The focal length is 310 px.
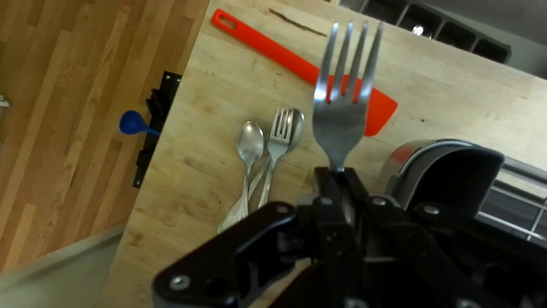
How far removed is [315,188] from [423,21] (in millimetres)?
511

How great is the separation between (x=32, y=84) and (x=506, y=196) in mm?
1772

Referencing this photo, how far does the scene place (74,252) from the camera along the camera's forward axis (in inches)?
34.34

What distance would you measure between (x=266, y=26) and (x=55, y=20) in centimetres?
145.9

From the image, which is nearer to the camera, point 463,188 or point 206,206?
point 463,188

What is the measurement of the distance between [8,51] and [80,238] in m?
0.913

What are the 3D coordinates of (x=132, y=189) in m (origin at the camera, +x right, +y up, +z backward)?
(-0.630, -0.151, -1.381)

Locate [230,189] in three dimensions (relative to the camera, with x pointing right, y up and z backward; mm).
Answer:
(-60, -45, -419)

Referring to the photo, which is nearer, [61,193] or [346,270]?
[346,270]

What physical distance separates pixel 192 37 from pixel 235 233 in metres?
1.382

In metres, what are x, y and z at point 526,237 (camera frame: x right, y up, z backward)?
(0.268, -0.088, -0.335)

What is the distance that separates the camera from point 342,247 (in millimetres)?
92

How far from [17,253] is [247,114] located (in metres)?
1.656

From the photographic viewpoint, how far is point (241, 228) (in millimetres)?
108

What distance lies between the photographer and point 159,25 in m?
1.352

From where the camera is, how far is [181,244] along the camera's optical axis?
0.429m

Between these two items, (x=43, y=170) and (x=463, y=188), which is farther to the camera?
(x=43, y=170)

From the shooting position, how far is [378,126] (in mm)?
390

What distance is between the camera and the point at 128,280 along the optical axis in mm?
438

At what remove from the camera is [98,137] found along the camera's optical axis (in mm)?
1396

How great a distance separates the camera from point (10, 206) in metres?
1.458

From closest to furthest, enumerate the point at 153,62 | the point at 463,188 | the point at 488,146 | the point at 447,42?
the point at 463,188 < the point at 488,146 < the point at 447,42 < the point at 153,62

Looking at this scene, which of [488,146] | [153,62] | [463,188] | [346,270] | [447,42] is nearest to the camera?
[346,270]
